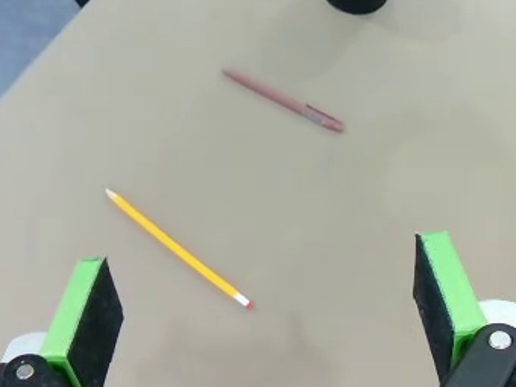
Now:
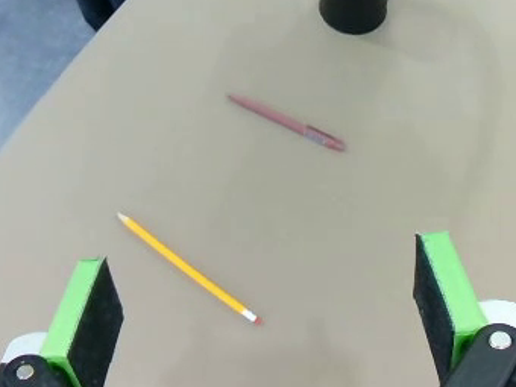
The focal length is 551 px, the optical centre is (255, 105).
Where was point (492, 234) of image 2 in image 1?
[492, 224]
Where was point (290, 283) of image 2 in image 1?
[284, 267]
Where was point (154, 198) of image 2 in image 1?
[143, 174]
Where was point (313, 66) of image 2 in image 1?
[312, 44]
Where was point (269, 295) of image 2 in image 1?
[262, 279]
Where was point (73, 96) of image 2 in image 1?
[61, 67]
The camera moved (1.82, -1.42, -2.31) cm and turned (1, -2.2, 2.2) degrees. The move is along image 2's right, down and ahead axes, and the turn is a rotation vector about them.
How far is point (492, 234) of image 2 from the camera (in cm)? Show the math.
In image 1: (492, 224)
Lens distortion: too large to triangulate
Estimated depth ≈ 52.2 cm
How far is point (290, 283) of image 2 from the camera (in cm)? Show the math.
In image 1: (284, 267)
Lens distortion: too large to triangulate
Estimated depth ≈ 51.8 cm
